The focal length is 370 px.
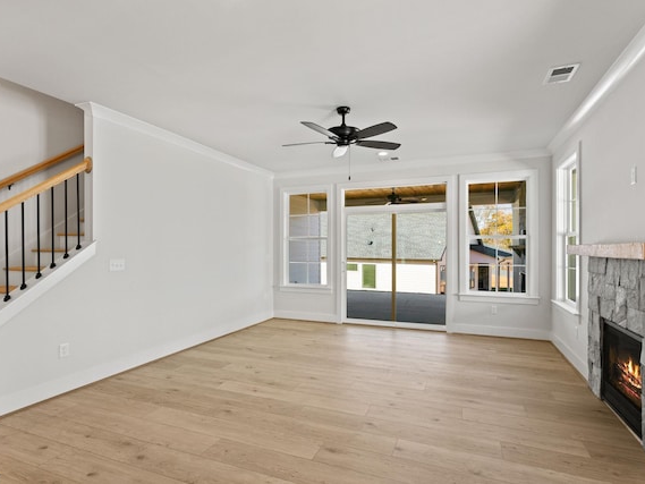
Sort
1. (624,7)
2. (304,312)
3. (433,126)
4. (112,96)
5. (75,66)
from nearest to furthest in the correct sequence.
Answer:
(624,7) → (75,66) → (112,96) → (433,126) → (304,312)

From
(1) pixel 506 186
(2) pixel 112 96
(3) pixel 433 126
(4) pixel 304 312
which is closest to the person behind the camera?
(2) pixel 112 96

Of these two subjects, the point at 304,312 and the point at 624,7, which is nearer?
the point at 624,7

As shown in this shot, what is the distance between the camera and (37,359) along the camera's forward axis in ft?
9.85

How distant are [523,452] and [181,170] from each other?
4317 millimetres

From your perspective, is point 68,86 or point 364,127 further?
point 364,127

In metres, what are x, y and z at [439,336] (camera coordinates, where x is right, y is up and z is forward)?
(1.67, -1.34, 5.18)

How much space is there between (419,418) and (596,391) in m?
1.63

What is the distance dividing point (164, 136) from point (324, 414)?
11.3 feet

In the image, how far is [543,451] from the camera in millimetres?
2247

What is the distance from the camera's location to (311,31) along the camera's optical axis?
2.28m

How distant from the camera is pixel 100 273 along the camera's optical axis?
3.53 meters

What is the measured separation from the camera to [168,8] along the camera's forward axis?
208cm

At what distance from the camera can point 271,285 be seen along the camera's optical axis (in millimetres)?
6434

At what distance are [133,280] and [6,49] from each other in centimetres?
220

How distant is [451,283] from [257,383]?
325 cm

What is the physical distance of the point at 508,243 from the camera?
518cm

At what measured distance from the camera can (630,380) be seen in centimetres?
258

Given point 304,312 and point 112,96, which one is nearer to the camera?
point 112,96

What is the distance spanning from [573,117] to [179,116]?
13.0 feet

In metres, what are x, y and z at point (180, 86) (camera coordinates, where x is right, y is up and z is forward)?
(-1.18, 1.30, 3.07)

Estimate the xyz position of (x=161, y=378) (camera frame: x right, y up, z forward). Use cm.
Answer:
(-156, -132, 357)

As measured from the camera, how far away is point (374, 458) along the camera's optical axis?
86.2 inches
